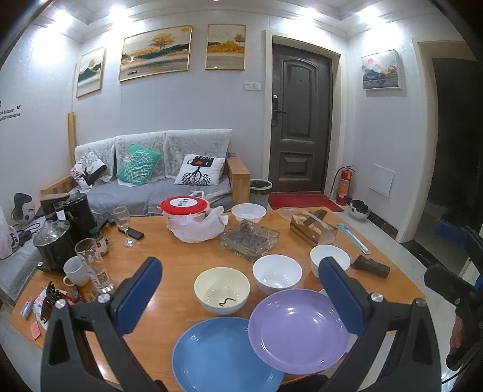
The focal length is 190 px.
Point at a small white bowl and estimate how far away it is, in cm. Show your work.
Pixel: (250, 211)
Edges: (231, 211), (265, 214)
Span in pixels = sqrt((265 - 231)^2 + (214 - 211)^2) = 34 px
Real span ≈ 14.6 cm
Depth = focal length * real span / span in pixels = 190 * 14.6 / 34 = 81.6 cm
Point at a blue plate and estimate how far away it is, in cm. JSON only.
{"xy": [213, 355], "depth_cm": 25.7}
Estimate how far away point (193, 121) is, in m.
1.68
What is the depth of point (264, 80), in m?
1.62
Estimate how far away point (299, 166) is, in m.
2.28
